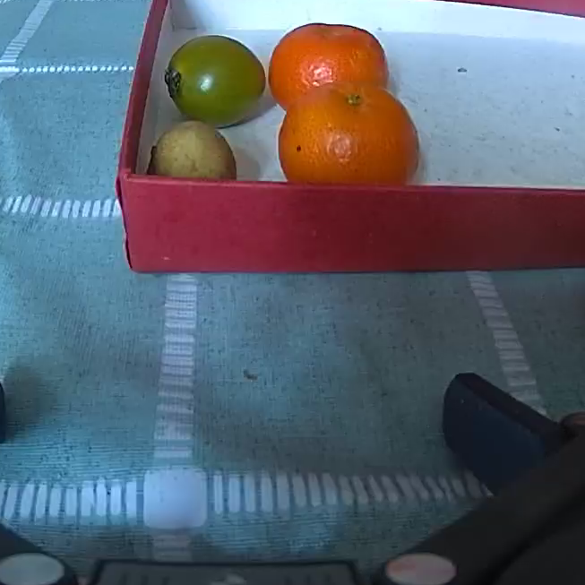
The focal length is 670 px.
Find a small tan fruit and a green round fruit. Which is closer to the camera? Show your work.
Small tan fruit: pixel (193, 153), depth ≈ 19.1 cm
Green round fruit: pixel (215, 81), depth ≈ 23.3 cm
Comparison: 19.1 < 23.3
Closer to the camera: small tan fruit
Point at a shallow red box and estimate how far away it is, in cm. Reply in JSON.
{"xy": [370, 225], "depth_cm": 17.5}
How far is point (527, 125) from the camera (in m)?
0.259
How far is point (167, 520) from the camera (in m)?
0.129
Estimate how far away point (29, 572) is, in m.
0.060
